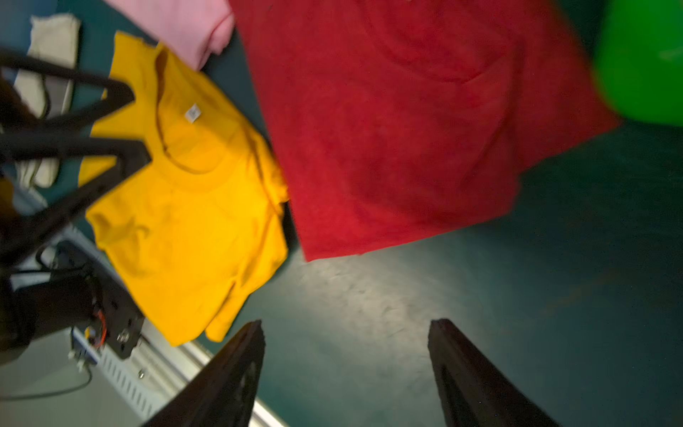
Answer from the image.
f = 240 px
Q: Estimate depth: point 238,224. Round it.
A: Around 0.23m
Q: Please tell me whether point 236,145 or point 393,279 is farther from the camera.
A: Point 236,145
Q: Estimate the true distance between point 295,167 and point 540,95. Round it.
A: Around 0.19m
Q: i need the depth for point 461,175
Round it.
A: Around 0.18m
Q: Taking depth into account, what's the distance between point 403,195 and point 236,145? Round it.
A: Around 0.17m
